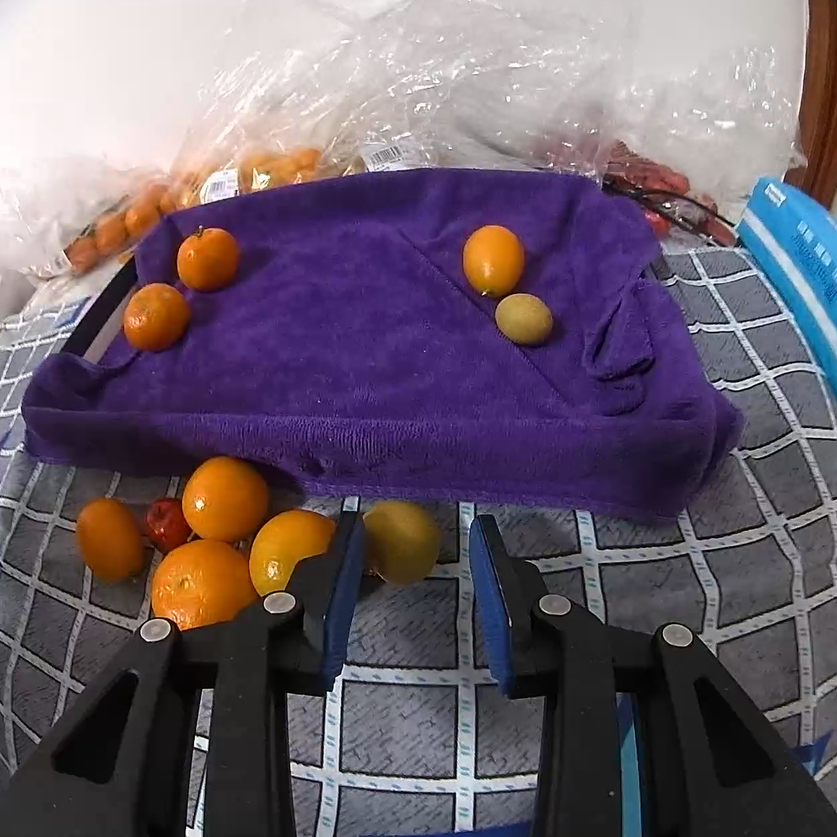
If a short strip of tape had to go all the way around its width, which is it less likely to reach around, the purple towel-lined tray seen at [349, 362] or the small yellowish round fruit seen at [525, 320]?
The purple towel-lined tray.
Does the small yellowish round fruit seen at [525, 320] need a bigger clear spot on the shelf than the purple towel-lined tray seen at [349, 362] before the robot sets it down?
No.
